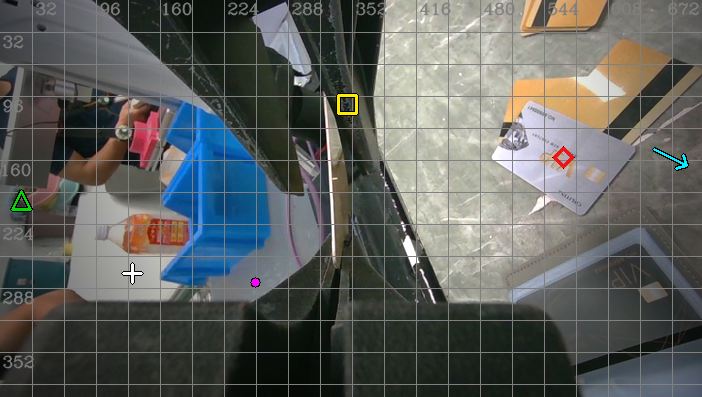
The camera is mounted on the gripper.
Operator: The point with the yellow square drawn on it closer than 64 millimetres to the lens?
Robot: Nope
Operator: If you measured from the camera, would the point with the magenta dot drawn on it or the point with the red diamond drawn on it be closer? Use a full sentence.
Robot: Out of the point with the magenta dot drawn on it and the point with the red diamond drawn on it, closest to the camera is the point with the red diamond drawn on it.
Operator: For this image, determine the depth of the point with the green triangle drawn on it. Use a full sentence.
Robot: Relative to the camera, the point with the green triangle drawn on it sits at a depth of 2399 millimetres.
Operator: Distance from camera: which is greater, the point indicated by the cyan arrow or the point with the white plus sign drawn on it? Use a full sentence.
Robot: As for the point indicated by the cyan arrow and the point with the white plus sign drawn on it, the farther away is the point with the white plus sign drawn on it.
